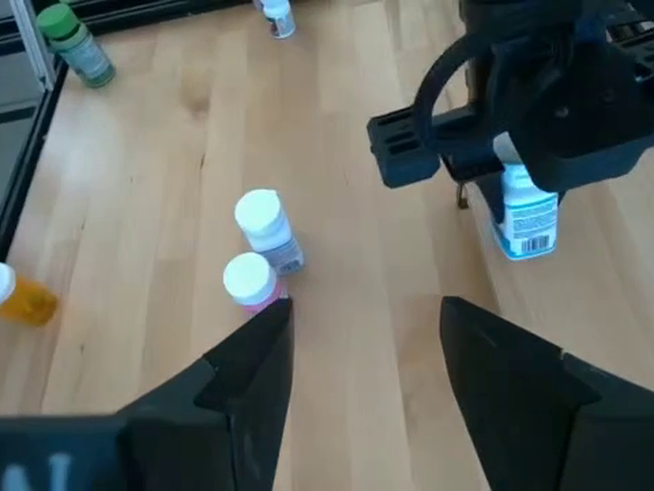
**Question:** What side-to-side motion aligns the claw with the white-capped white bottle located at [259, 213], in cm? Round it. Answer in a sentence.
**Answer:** In the left-right direction, the white-capped white bottle located at [259, 213] is displaced from the claw by 7 cm left.

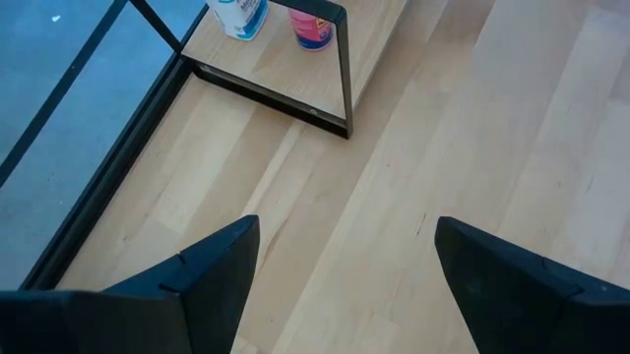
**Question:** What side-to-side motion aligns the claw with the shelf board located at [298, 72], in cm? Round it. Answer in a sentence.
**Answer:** In the left-right direction, the shelf board located at [298, 72] is displaced from the claw by 3 cm left.

